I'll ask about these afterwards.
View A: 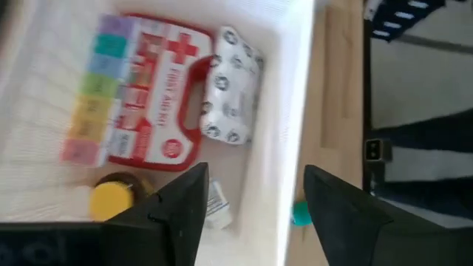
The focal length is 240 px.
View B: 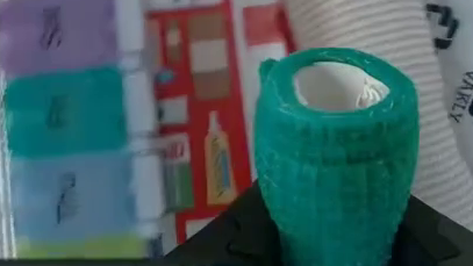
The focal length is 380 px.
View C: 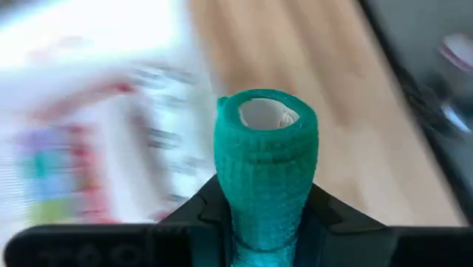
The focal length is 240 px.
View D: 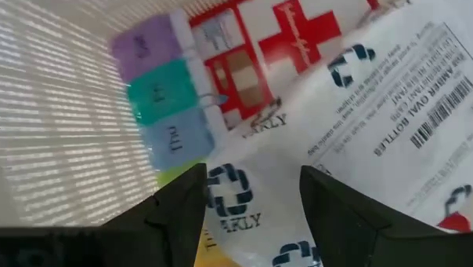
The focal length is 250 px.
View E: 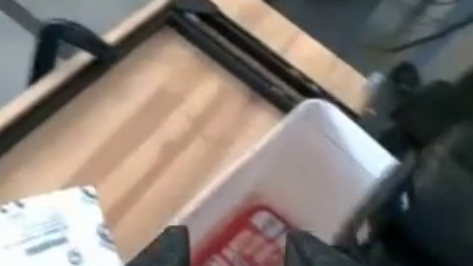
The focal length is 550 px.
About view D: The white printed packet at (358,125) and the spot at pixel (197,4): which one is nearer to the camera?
white printed packet at (358,125)
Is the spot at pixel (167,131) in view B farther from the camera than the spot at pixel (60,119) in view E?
No.
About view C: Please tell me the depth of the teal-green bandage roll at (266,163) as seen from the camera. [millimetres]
64
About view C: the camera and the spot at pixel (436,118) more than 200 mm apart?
Yes.
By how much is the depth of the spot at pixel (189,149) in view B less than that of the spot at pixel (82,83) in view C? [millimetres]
155
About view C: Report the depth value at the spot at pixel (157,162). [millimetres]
291
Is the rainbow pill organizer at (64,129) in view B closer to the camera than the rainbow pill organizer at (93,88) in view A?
Yes.
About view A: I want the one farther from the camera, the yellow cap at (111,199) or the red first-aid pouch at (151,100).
red first-aid pouch
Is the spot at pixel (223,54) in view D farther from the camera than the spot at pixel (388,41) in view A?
No.
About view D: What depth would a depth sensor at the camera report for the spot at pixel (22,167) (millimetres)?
96
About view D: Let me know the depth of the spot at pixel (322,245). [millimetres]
88
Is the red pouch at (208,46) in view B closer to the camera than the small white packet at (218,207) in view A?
Yes.
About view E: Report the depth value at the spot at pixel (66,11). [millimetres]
1933
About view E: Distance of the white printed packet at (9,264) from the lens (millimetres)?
457
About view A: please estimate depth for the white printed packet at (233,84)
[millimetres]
389
